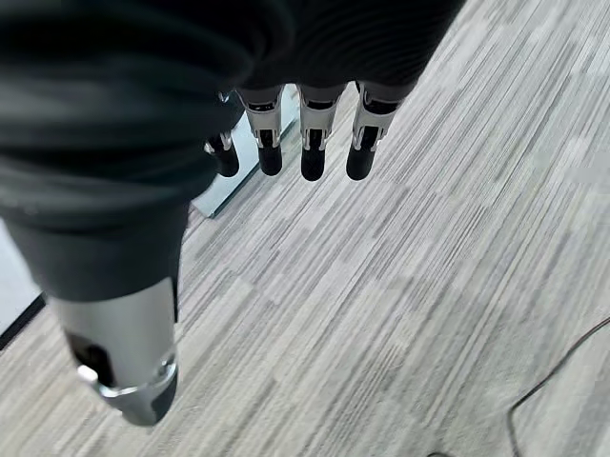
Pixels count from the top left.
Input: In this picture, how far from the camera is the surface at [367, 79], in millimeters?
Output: It's about 89 millimetres away.
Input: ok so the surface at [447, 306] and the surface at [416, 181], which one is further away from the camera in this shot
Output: The surface at [416, 181], it's more distant.
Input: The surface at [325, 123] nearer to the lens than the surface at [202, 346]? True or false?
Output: True
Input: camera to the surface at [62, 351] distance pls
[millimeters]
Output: I'd say 1069 millimetres.
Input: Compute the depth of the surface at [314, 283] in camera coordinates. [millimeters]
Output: Estimated at 713 millimetres.
